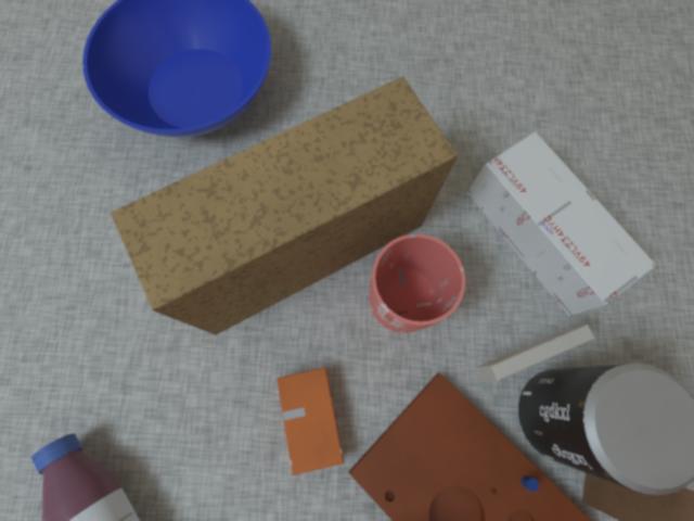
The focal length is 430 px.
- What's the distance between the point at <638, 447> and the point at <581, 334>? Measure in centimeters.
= 9.9
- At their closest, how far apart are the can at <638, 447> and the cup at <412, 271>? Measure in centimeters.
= 9.1
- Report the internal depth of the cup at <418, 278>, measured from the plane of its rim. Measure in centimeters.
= 7.5
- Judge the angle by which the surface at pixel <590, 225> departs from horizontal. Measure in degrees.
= 0
